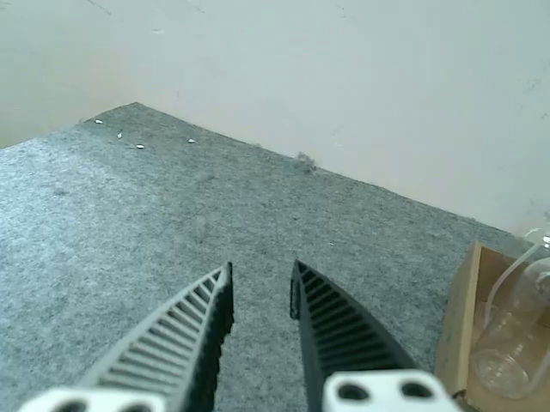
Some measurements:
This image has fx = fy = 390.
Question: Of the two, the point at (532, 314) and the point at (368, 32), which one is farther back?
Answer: The point at (368, 32).

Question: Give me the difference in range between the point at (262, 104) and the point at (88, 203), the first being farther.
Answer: Around 155 millimetres.

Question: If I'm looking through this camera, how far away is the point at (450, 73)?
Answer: Around 460 millimetres.

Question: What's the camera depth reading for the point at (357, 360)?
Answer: Around 85 millimetres.

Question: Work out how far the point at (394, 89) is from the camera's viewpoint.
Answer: Around 496 millimetres.

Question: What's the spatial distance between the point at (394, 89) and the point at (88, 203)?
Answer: Around 393 millimetres.

